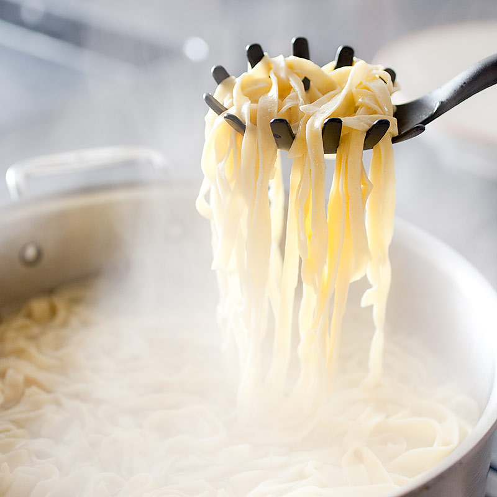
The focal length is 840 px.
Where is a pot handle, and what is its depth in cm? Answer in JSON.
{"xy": [83, 166], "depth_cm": 53.5}
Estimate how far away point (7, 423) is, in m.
0.475
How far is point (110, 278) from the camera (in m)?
0.592
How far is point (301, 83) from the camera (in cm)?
40.3
